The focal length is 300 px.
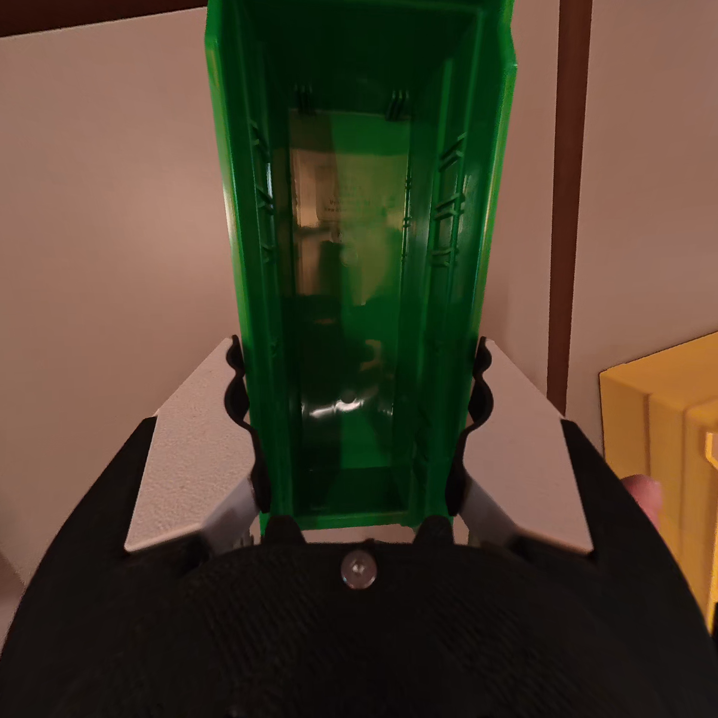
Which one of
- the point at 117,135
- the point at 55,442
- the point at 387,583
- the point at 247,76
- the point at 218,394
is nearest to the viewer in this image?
the point at 387,583

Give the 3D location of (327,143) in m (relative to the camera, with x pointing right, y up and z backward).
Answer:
(-0.019, 0.130, -0.182)

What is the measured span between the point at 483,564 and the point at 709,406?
0.808ft

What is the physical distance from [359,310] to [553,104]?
0.608 feet

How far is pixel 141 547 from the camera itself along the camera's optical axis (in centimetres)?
5.6

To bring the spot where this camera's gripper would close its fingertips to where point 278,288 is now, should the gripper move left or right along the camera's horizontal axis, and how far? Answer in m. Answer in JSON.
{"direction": "left", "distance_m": 0.042}

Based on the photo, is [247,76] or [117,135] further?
[117,135]

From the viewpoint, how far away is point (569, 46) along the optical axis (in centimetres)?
19.0

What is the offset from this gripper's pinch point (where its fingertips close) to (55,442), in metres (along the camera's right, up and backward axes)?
(-0.239, -0.080, -0.084)

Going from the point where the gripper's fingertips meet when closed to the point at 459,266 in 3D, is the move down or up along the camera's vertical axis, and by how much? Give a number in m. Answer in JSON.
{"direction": "up", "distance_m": 0.028}

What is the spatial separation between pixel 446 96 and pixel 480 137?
0.045m

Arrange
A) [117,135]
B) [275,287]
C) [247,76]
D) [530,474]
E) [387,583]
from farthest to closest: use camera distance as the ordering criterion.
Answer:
1. [117,135]
2. [275,287]
3. [247,76]
4. [530,474]
5. [387,583]

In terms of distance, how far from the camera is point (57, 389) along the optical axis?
225mm

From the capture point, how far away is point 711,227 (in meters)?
0.236

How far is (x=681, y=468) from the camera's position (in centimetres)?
21.2

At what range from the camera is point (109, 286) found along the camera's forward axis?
0.206 metres

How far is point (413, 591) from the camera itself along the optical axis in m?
0.047

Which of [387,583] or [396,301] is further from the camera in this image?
[396,301]

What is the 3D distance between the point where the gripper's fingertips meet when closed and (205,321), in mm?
131

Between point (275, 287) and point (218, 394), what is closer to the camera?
point (218, 394)

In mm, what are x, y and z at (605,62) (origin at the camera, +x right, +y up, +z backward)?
(160, 192, -195)

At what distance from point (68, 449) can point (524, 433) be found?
0.322 metres

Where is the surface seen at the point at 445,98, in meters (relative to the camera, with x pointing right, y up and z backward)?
(0.041, 0.125, -0.145)

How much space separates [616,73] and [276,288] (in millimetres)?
264

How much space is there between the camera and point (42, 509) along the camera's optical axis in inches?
10.00

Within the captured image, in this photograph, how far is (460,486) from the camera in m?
0.072

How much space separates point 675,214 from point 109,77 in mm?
392
